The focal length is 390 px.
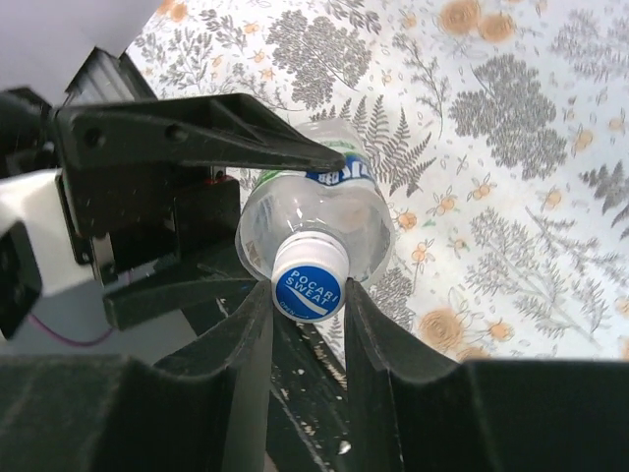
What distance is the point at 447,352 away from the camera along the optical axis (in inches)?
14.96

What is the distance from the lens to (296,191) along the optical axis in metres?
0.171

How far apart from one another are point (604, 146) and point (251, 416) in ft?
1.301

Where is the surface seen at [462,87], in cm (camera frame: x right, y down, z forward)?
(15.2, -15.8, 39.5)

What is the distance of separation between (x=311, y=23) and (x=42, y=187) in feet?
1.331

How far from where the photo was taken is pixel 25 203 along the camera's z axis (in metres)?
0.170

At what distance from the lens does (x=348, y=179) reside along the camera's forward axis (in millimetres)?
179

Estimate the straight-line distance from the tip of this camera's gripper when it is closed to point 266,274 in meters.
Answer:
0.047

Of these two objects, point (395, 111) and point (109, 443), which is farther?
point (395, 111)

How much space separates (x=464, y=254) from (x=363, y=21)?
292mm

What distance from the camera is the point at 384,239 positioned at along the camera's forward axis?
183mm

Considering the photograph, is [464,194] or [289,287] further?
[464,194]

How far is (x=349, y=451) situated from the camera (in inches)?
16.31

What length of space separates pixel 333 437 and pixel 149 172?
35.4 centimetres

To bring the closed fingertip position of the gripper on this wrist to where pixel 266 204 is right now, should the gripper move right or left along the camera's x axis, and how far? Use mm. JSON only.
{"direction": "left", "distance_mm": 20}

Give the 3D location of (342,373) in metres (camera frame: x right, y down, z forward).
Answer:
(0.032, 0.151, 0.440)

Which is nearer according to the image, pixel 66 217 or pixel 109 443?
pixel 109 443

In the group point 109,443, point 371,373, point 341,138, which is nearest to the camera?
point 109,443

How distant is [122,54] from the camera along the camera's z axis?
618mm

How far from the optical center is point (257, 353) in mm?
90

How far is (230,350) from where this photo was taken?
82 mm

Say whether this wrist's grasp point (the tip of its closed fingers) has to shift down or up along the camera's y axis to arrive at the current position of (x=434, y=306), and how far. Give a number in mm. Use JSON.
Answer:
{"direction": "down", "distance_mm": 47}

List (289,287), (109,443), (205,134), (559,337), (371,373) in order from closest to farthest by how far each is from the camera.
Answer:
1. (109,443)
2. (371,373)
3. (289,287)
4. (205,134)
5. (559,337)

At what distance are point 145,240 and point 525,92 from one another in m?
0.366

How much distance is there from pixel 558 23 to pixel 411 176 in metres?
0.196

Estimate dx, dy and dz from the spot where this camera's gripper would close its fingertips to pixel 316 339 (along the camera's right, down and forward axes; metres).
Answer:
(0.004, 0.097, 0.304)

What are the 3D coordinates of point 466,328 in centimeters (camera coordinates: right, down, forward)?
(14.8, 8.6, 37.5)
